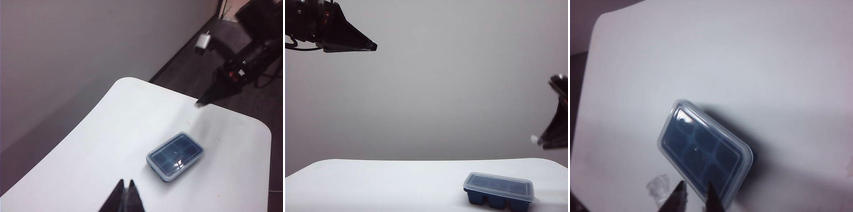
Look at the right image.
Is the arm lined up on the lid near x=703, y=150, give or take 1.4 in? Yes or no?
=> no
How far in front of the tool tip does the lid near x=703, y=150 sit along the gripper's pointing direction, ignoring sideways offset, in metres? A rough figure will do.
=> 0.09
